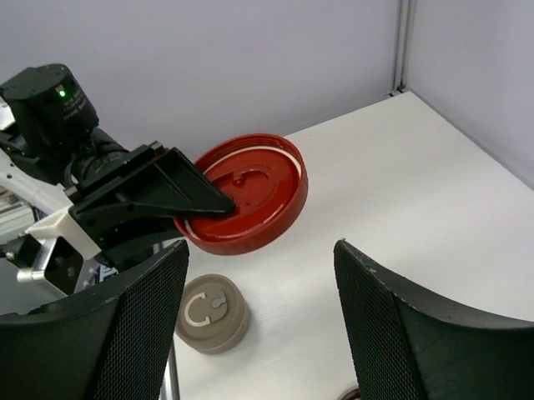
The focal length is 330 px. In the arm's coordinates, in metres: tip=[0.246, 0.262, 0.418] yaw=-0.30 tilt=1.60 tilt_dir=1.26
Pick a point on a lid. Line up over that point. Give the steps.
Lid: at (250, 196)
Where the gripper would land: below the picture
Error right in the picture ≈ -0.019 m
Error up in the picture ≈ 0.097 m
Picture right, in the arm's axes = (cos(yaw), sin(yaw)) = (cos(-0.30), sin(-0.30)) = (0.955, -0.296)
Picture up, in the arm's axes = (-sin(yaw), cos(yaw)) = (0.296, 0.955)
Move = error right * picture right + error up * picture up = -0.019 * (0.955, -0.296) + 0.097 * (0.296, 0.955) = (0.011, 0.098) m
New position = tip + move = (0.246, 0.262) + (0.011, 0.098) = (0.257, 0.360) m
Distance to move = sqrt(0.011^2 + 0.098^2) = 0.099 m
Lined up before moving (within 0.02 m)? 0.099 >= 0.02, so no
